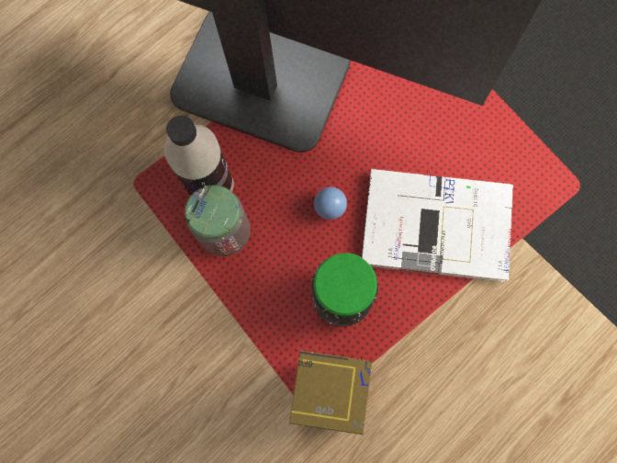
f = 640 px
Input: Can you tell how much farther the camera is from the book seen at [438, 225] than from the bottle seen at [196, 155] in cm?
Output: Approx. 11.6 centimetres.
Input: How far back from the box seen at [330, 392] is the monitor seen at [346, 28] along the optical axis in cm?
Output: Approx. 10.1 centimetres.
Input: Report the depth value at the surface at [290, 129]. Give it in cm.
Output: Approx. 87.0 centimetres.
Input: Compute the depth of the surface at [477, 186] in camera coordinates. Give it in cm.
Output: Approx. 83.8 centimetres.
